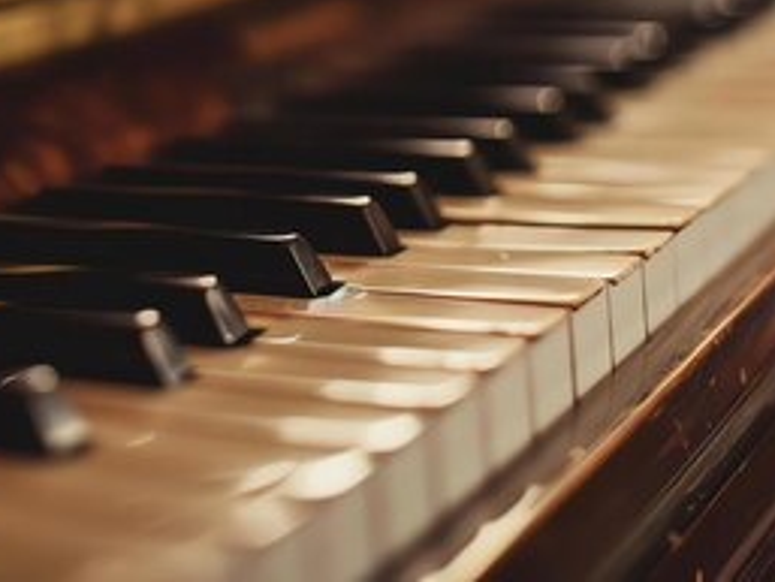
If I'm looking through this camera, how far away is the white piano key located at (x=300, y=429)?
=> ~420 millimeters
